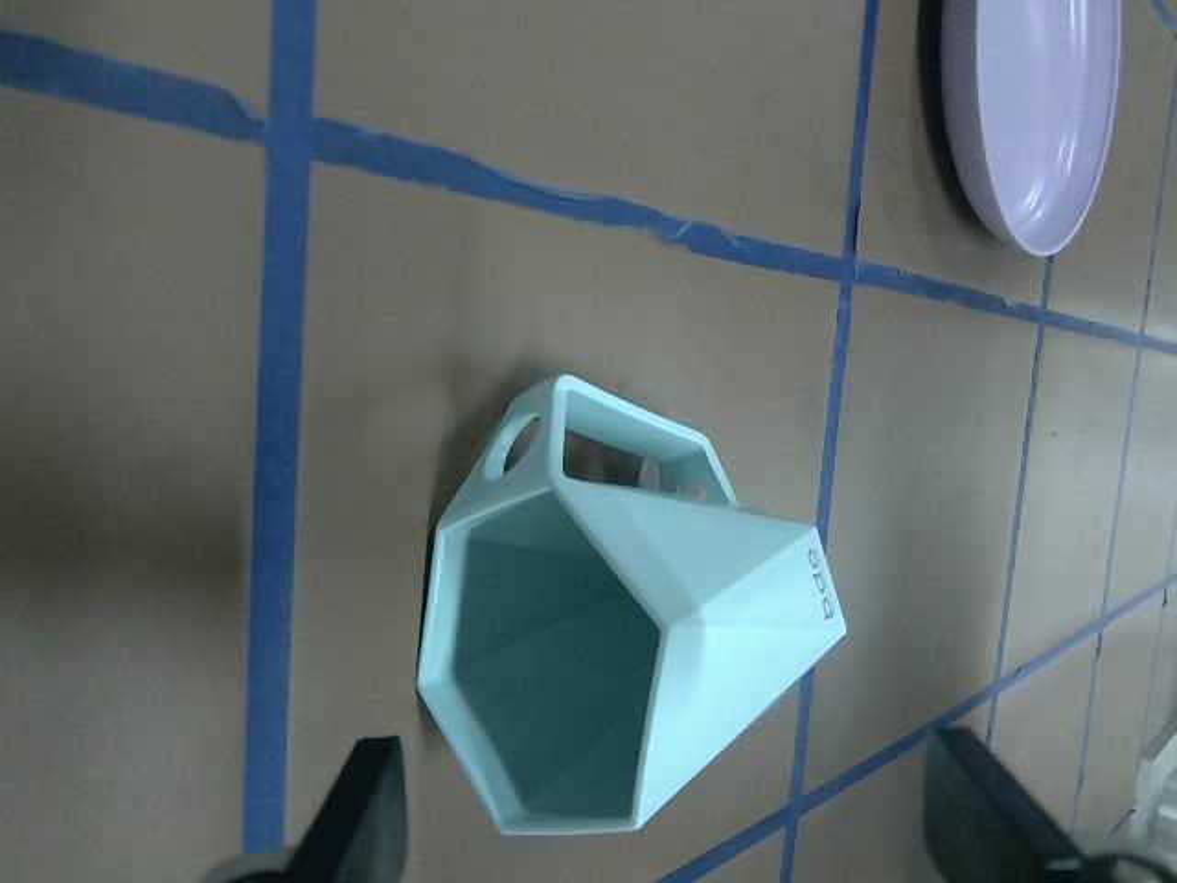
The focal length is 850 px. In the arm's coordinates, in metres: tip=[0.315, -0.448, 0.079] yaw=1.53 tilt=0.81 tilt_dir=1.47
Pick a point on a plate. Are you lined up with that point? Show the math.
Plate: at (1027, 65)
Spot straight below the gripper: (401, 637)
Gap right in the image ≈ 0.392 m
Gap up in the image ≈ 0.205 m
Image right, in the arm's axes = (cos(yaw), sin(yaw)) = (cos(1.53), sin(1.53)) = (0.041, 0.999)
Image up, in the arm's axes = (-sin(yaw), cos(yaw)) = (-0.999, 0.041)
Move = gap right × image right + gap up × image up = 0.392 × (0.041, 0.999) + 0.205 × (-0.999, 0.041) = (-0.189, 0.400) m
Target = tip + move = (0.315, -0.448) + (-0.189, 0.400) = (0.126, -0.048) m
Distance to move = √((-0.189)² + 0.400²) = 0.442 m
Lined up (within 0.02 m)? 0.442 ≥ 0.02, so no
